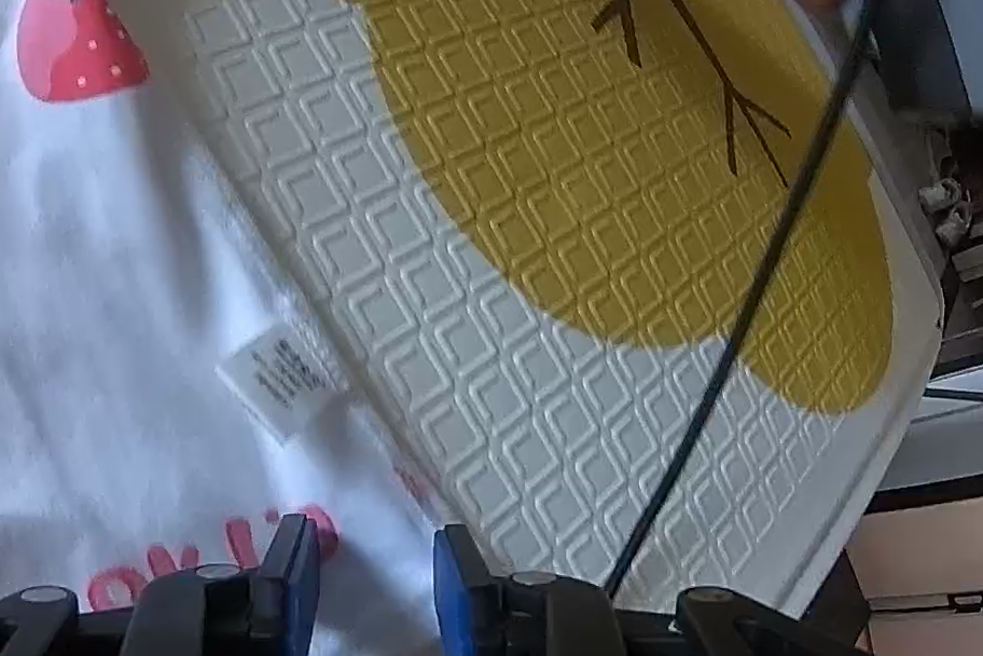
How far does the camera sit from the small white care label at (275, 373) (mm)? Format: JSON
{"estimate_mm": 153}

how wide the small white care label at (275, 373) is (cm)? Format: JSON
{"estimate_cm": 1.7}

